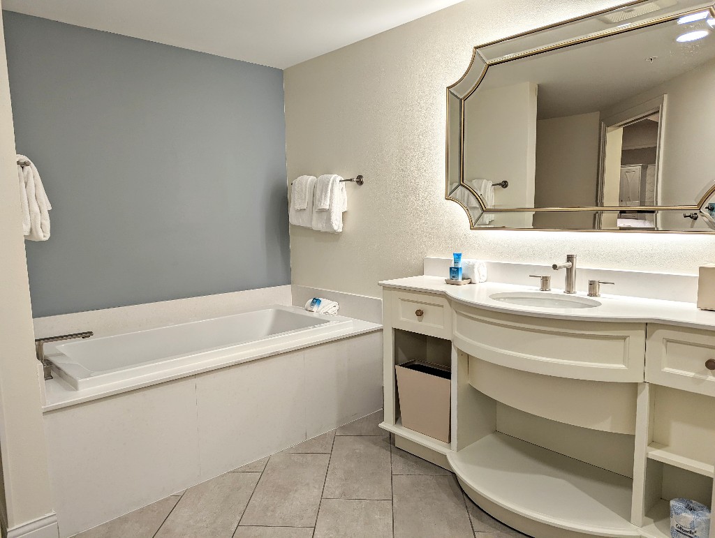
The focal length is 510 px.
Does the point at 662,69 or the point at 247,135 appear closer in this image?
the point at 662,69

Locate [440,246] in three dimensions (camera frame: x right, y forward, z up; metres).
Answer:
(0.44, 2.68, 0.12)

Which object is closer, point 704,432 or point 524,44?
point 704,432

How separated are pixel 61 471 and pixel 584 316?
6.37 ft

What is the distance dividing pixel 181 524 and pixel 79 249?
158cm

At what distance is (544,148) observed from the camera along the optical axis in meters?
2.19

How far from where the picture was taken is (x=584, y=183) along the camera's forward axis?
209cm

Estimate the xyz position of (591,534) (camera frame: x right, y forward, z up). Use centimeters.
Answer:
(79, 171, -90)

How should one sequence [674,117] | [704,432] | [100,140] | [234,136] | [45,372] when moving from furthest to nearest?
[234,136], [100,140], [45,372], [674,117], [704,432]

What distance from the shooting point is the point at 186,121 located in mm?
3131

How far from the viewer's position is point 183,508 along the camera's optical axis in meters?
2.07

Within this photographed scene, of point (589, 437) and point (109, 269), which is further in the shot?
point (109, 269)

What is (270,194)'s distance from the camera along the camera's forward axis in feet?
11.7

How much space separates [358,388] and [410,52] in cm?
187

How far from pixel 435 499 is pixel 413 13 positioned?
232 cm

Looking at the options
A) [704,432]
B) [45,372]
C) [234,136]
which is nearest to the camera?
[704,432]

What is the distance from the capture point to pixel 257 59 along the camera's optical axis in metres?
3.33

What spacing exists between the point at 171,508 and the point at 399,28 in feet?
8.50

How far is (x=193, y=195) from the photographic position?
3.19 metres

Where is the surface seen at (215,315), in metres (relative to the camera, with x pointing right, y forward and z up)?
(-0.92, 3.28, -0.30)

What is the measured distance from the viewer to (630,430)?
1.66 m

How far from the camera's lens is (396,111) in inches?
111

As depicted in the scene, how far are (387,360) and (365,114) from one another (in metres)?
1.46
